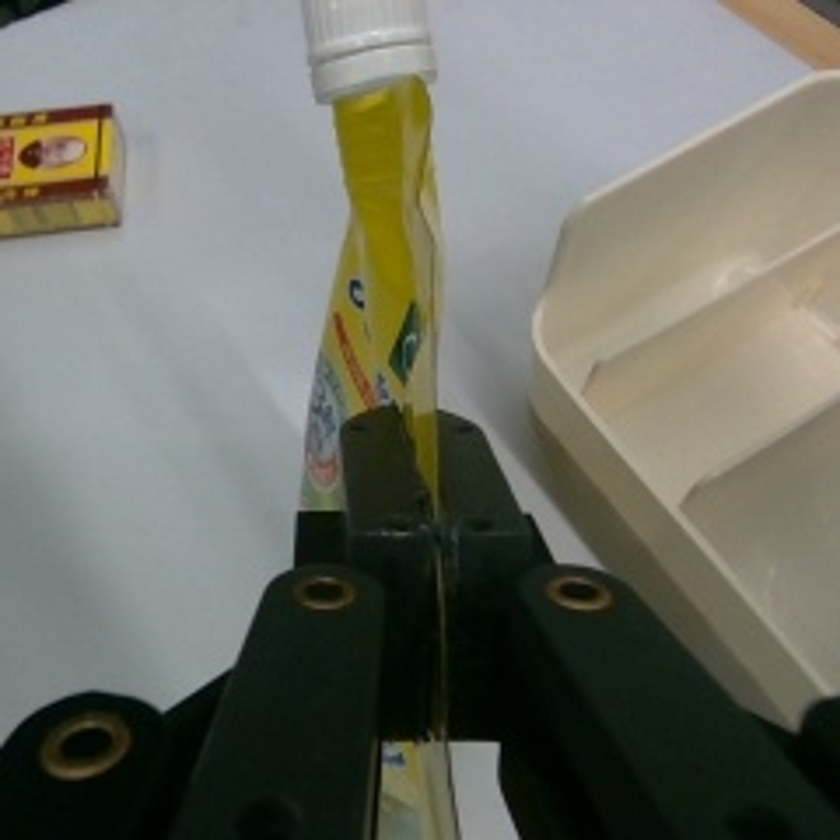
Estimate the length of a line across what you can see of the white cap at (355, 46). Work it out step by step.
True size ~ 1.5 cm
Opposite edges: (308, 53), (429, 36)
Apparent size = sqrt((429 - 308)**2 + (53 - 36)**2) = 122 px
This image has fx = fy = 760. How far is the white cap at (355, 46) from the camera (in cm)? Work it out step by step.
Distance = focal length * true size / apparent size = 760 * 1.5 / 122 = 9.3 cm
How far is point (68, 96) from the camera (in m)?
0.410
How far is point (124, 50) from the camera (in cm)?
42.5
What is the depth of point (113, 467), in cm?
30.6
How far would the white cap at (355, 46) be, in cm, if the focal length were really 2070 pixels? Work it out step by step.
Distance = focal length * true size / apparent size = 2070 * 1.5 / 122 = 25.5 cm
